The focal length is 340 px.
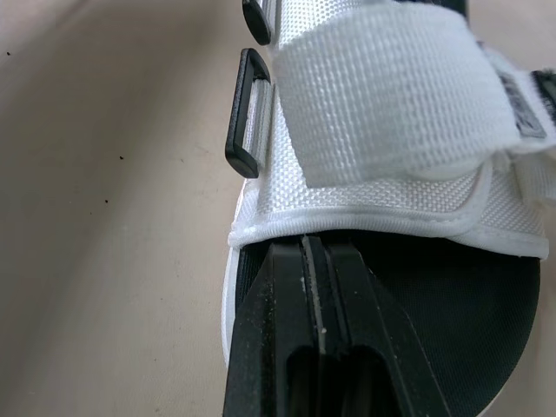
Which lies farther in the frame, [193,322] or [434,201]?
[193,322]

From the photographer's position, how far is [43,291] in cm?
12.1

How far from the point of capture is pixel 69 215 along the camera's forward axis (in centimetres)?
13.8

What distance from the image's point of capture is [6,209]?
0.136 metres

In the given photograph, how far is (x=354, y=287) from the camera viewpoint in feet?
0.212

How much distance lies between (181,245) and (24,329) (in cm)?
5.8

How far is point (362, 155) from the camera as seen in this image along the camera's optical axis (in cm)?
6.7

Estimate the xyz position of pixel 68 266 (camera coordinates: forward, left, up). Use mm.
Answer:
(127, 80, -21)

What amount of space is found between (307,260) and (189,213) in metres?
0.086

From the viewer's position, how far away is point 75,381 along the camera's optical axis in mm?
107

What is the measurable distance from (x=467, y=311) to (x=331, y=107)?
7.7 cm

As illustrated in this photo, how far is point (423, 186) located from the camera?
88 millimetres

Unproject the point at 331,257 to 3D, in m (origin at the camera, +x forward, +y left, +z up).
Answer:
(0.073, -0.011, -0.010)

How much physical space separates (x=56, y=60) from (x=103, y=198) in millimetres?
104

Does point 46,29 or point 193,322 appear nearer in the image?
point 193,322

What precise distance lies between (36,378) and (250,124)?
10.4 cm

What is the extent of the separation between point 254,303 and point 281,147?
0.045m

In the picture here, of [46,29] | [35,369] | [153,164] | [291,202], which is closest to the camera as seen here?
[291,202]

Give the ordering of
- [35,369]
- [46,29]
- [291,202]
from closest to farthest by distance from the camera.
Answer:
[291,202] → [35,369] → [46,29]

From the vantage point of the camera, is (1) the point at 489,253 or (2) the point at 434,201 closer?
(2) the point at 434,201

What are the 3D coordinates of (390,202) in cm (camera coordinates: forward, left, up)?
(8.5, -2.8, 0.2)

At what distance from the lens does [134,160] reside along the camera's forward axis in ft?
0.516

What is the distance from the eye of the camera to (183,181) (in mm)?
154
